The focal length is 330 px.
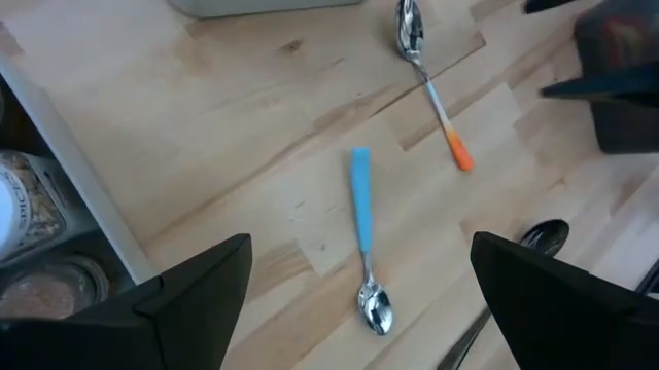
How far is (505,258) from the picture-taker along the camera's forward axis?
0.291 ft

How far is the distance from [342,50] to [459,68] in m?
0.13

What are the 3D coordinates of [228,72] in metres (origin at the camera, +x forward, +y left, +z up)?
(0.256, 0.080, 0.089)

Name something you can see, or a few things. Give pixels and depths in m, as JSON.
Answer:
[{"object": "blue-handled spoon", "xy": [362, 231], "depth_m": 0.283}]

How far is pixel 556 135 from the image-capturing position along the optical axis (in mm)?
385

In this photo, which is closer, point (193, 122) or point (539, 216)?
point (193, 122)

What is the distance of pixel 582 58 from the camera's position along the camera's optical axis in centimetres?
40.5

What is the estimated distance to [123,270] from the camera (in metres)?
0.21

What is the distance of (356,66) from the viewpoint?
0.30 meters

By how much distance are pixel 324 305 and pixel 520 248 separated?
8.13 inches

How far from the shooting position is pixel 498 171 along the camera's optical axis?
0.35 metres

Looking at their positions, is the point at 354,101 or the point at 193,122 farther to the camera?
the point at 354,101

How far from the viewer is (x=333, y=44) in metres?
0.29

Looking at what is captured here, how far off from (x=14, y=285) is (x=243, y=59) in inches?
7.78

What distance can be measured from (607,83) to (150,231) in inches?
12.32

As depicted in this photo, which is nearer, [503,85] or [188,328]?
[188,328]

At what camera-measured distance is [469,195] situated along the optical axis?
33.3 centimetres

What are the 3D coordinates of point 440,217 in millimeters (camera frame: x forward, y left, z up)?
(319, -103, -28)
